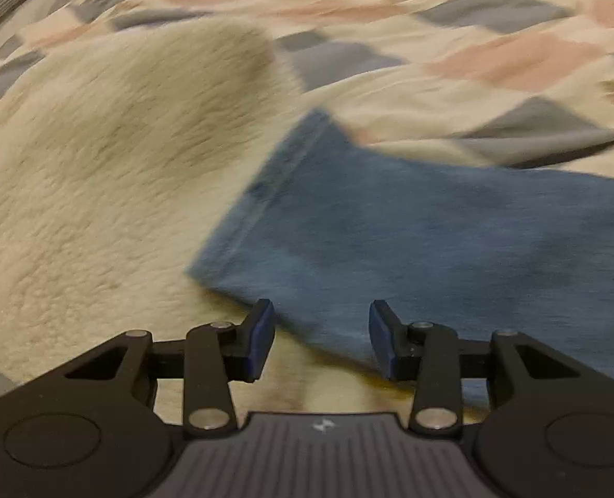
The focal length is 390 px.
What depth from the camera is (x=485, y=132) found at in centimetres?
26.3

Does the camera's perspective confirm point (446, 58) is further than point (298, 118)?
Yes

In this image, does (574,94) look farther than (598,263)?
Yes

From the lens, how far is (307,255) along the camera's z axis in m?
0.215

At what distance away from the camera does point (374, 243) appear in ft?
0.709

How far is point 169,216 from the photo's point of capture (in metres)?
0.216

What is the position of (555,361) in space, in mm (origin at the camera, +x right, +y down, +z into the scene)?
(58, 28, 75)

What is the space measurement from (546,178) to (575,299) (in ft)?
0.287

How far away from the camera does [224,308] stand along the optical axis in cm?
19.9

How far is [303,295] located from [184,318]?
63 millimetres

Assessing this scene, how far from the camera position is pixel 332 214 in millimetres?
227

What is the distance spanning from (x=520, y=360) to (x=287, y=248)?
0.502ft

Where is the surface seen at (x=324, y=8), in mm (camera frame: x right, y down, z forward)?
(18, -289, 405)

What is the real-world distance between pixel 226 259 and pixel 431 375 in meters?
0.148

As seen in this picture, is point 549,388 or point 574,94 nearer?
point 549,388

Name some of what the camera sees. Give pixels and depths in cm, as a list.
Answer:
- cream fleece garment (87, 173): 21.7 cm

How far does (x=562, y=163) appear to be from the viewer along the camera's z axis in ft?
0.766

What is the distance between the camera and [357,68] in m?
0.328
